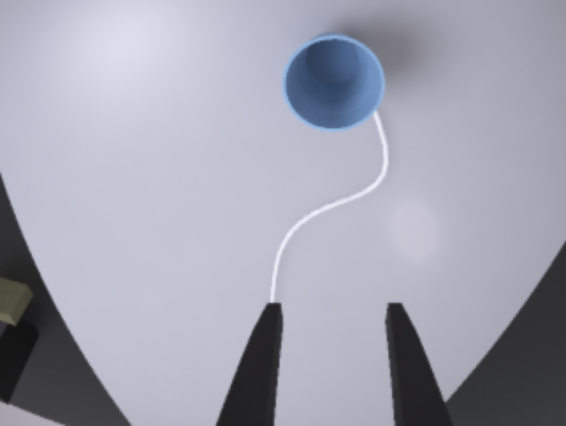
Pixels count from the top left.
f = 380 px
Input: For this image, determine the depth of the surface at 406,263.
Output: 21 inches
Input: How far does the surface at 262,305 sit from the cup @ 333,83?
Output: 15 inches
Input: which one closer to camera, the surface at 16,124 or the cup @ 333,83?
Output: the cup @ 333,83
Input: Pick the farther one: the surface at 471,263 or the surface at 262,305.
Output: the surface at 262,305
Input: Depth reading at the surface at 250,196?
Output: 19 inches
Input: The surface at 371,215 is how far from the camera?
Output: 19 inches
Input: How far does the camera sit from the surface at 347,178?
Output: 18 inches
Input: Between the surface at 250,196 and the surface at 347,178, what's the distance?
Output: 5 inches
